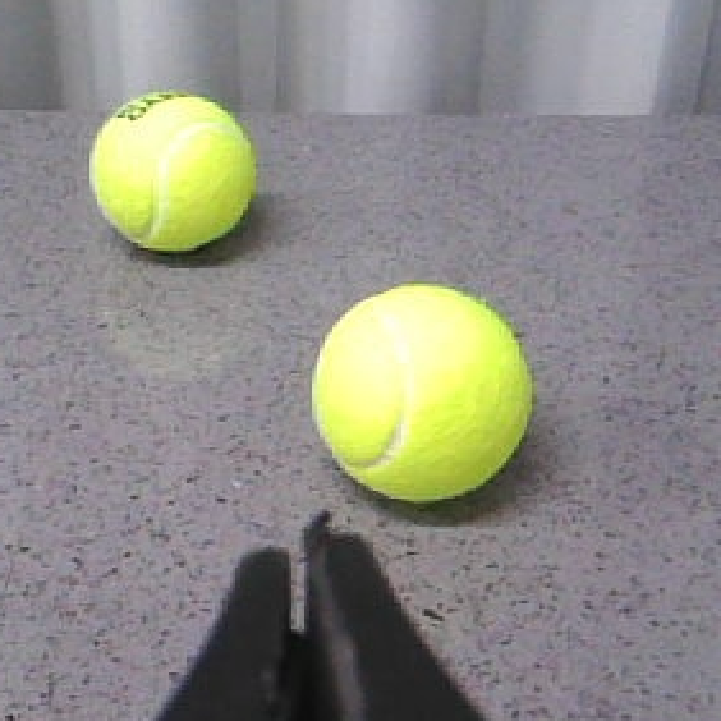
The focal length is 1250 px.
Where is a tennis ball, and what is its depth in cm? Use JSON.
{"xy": [420, 372], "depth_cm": 36.3}
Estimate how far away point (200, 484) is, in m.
0.404
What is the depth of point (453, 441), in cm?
36.5
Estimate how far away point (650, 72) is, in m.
0.676
